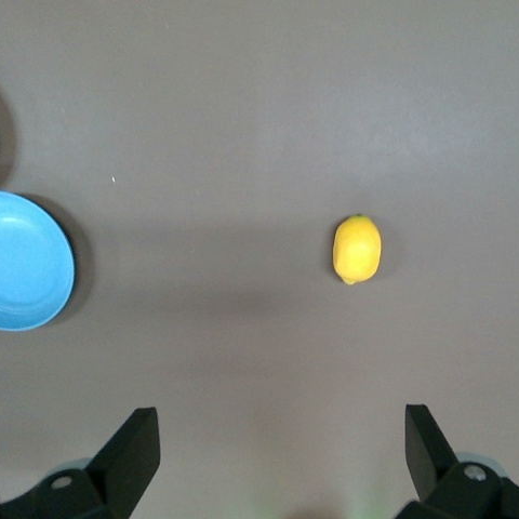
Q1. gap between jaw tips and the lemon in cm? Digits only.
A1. 38.4

